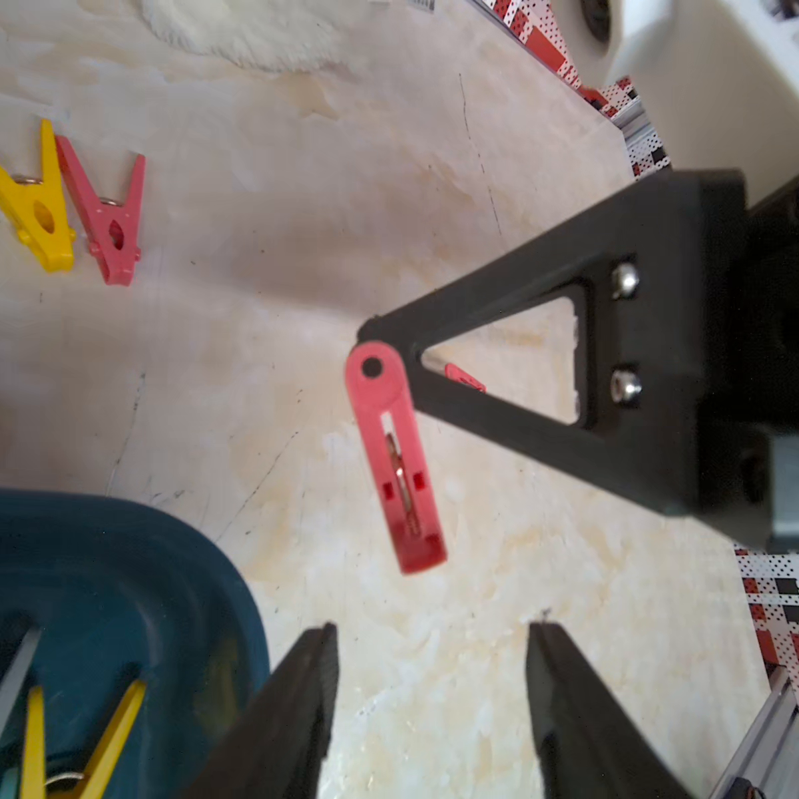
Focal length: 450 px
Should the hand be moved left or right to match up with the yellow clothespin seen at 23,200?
Left for the yellow clothespin seen at 23,200.
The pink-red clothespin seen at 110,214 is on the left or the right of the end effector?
Left, as far as I can tell.
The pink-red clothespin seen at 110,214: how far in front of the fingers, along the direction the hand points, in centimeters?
The pink-red clothespin seen at 110,214: 12.2 centimeters.
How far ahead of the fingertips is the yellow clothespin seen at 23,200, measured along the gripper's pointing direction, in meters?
0.106 meters forward.
